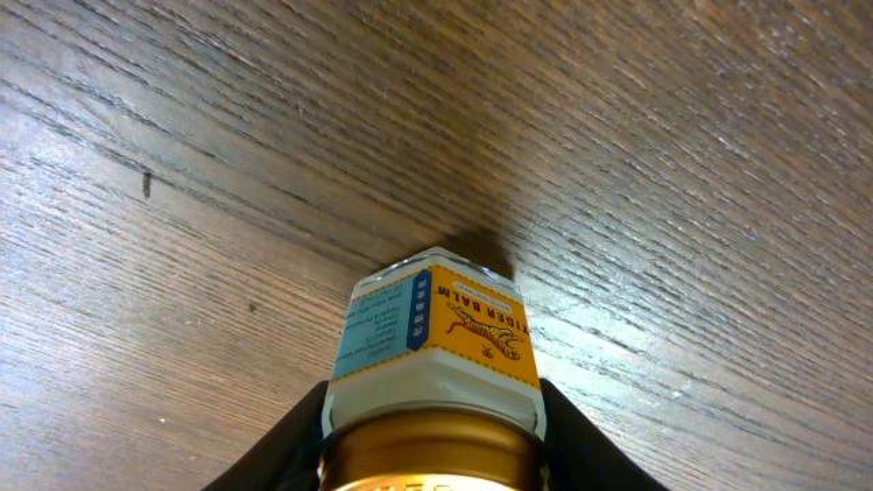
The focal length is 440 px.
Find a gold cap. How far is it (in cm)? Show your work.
Position in the image: (428, 449)
Opposite edges: (326, 450), (535, 450)
Size in pixels = 535 − 326 = 209 px
Real size ≈ 3.5 cm
Depth = focal length × real size ÷ size in pixels = 440 × 3.5 ÷ 209 = 7.4 cm
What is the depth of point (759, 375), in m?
0.122
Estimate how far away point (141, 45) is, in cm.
7.9
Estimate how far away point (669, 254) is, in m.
0.100
